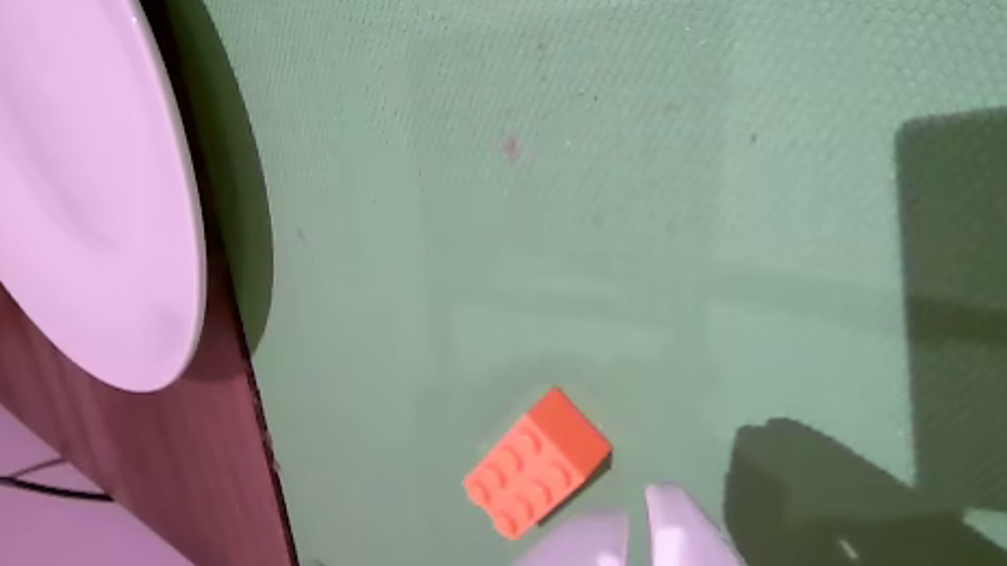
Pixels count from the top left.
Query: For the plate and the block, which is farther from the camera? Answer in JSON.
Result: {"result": "plate"}
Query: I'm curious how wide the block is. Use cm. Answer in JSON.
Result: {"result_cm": 1.8}
